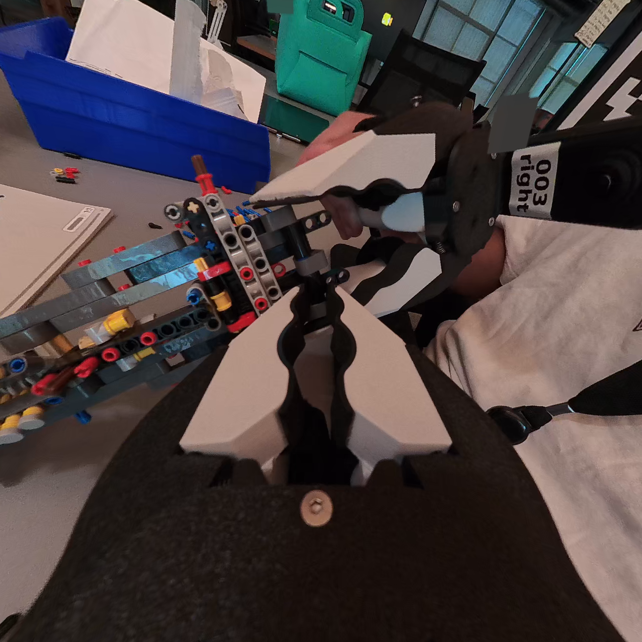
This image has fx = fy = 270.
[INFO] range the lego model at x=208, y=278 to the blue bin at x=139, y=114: 35.5cm
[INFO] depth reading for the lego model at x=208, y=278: 12.1cm
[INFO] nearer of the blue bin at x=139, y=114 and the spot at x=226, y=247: the spot at x=226, y=247
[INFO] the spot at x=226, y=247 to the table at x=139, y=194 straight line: 32.3cm
